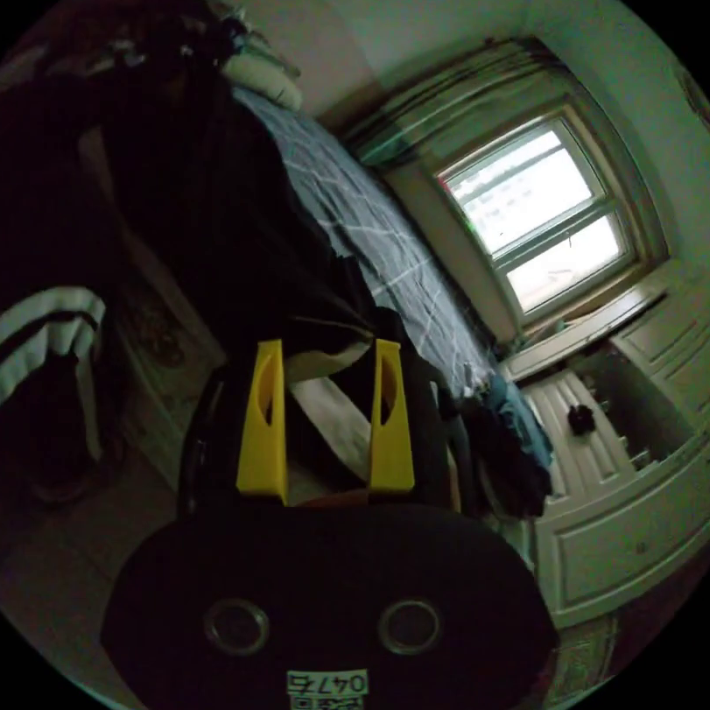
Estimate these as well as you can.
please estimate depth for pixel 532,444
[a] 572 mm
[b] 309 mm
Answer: a
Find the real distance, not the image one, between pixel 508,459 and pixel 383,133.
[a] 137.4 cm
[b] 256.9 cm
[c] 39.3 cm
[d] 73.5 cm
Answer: b
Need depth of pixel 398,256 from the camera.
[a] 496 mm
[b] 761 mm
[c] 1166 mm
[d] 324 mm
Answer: c
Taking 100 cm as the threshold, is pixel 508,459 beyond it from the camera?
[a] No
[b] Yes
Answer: a
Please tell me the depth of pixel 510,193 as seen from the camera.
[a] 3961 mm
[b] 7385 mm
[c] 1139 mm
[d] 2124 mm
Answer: d
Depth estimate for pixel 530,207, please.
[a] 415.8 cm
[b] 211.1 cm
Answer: b
